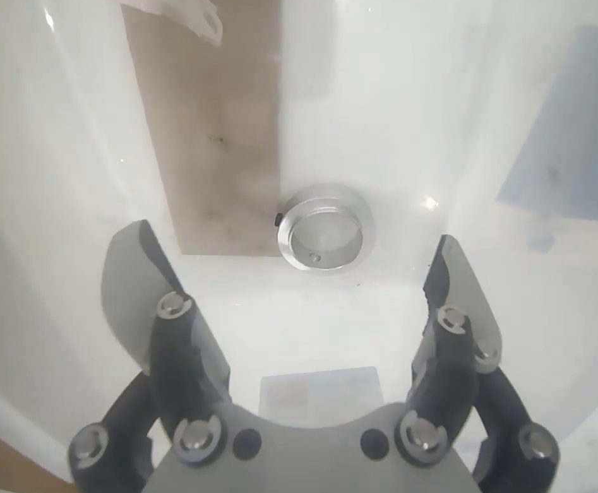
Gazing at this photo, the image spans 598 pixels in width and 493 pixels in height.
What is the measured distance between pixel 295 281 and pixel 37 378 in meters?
0.266

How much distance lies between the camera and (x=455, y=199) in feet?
0.479

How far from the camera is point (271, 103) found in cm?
12.5

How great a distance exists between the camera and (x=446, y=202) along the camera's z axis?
0.147m

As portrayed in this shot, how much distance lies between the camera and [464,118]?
4.84 inches

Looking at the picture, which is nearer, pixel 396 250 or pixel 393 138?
pixel 393 138

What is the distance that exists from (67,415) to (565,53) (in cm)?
47.5

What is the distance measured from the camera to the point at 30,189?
156mm

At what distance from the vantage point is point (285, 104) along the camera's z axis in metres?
0.125

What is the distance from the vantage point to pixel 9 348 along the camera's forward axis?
0.804 feet

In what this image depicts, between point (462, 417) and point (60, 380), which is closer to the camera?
point (462, 417)

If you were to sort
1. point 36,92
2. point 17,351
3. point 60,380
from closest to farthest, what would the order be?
point 36,92, point 17,351, point 60,380

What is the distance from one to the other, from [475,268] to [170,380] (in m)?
0.169

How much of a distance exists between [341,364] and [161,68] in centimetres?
21.9

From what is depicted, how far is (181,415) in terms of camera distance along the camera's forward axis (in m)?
0.068

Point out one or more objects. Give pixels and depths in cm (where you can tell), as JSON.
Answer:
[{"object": "brown strip", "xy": [210, 110], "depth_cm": 12.8}, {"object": "metal ring", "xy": [327, 233]}]

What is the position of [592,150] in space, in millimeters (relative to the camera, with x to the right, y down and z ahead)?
(139, -45, 127)

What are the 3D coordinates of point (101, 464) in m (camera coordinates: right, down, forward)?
(-0.042, 0.046, 0.065)
